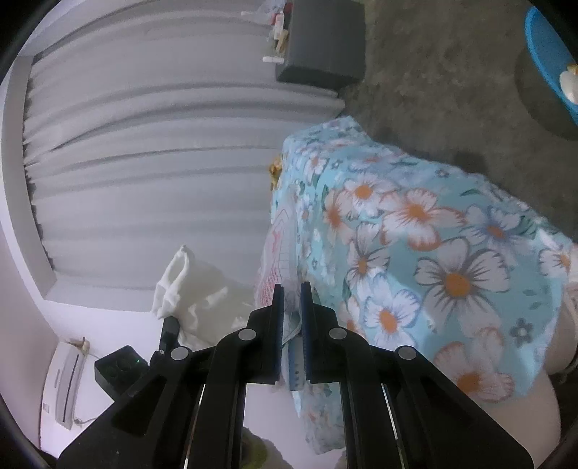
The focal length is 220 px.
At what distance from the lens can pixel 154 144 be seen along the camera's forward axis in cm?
95.1

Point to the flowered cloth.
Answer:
[415, 231]

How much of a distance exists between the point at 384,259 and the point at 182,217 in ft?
4.145

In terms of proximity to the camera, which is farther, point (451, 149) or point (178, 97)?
point (178, 97)

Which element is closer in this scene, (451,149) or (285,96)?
(451,149)

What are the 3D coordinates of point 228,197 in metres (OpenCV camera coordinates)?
(-0.378, -0.235, 1.216)

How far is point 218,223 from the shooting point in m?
1.277

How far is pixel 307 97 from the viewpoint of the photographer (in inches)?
40.55

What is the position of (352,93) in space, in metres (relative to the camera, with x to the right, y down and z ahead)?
(0.308, -0.770, 0.967)

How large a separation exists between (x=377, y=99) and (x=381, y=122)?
0.125 metres

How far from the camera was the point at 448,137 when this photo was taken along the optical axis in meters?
0.499

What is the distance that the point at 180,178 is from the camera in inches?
42.85

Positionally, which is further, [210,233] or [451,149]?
[210,233]

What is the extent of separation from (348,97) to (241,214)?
916 mm

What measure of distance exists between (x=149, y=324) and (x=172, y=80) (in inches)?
60.89

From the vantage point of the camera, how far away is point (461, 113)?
424 millimetres

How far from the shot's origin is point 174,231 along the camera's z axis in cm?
122.3

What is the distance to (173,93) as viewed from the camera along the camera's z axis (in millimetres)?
817
